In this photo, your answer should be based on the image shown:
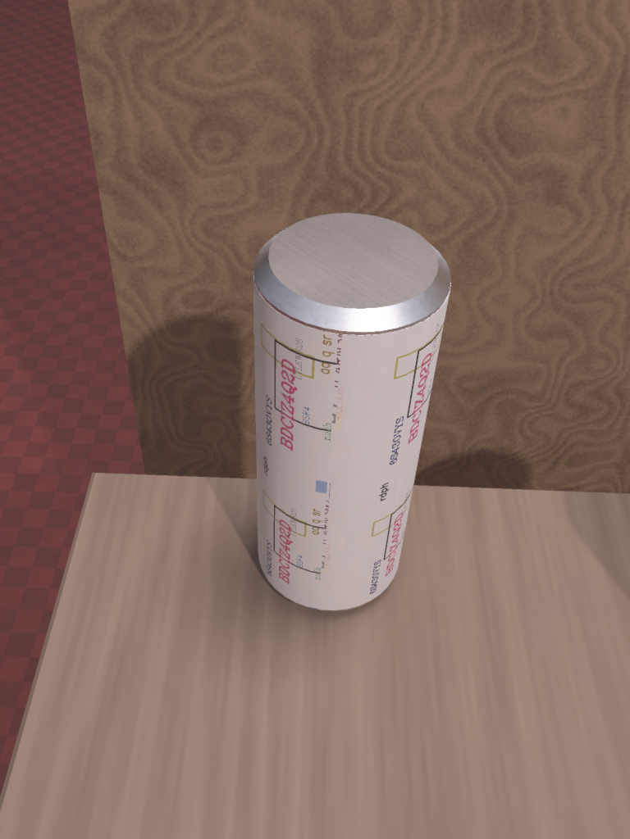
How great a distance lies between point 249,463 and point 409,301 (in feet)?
0.997

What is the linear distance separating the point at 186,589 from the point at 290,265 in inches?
5.48

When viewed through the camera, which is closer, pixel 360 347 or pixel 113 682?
pixel 360 347

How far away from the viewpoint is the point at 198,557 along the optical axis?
0.308m

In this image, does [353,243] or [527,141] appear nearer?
[353,243]

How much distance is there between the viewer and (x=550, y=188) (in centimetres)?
36.4

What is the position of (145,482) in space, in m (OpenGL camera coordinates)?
(-0.069, -0.026, -0.333)

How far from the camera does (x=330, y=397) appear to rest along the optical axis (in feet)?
0.710

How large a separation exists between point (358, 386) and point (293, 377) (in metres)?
0.018

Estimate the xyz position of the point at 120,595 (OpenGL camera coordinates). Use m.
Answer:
(-0.070, -0.064, -0.295)

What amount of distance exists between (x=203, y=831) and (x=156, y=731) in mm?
35

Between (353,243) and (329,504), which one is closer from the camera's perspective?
(353,243)

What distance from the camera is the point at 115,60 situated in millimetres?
328

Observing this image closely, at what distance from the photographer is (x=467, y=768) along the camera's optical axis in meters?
0.255

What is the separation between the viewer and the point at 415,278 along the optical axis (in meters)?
0.211

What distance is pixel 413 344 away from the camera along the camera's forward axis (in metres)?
0.209

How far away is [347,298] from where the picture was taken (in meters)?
0.203
